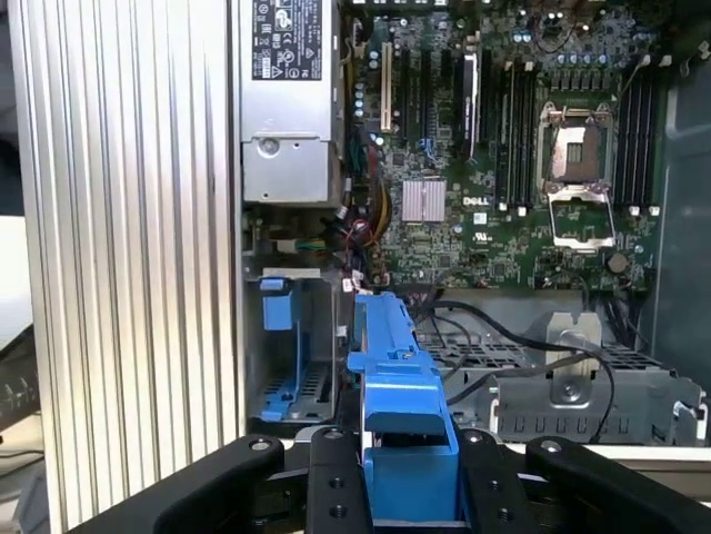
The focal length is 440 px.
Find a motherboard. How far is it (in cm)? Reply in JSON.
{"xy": [512, 119], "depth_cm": 45.4}
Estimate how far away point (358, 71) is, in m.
0.454
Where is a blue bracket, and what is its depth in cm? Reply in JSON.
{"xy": [411, 481], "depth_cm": 10.3}
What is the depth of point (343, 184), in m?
0.455
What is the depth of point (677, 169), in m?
0.440
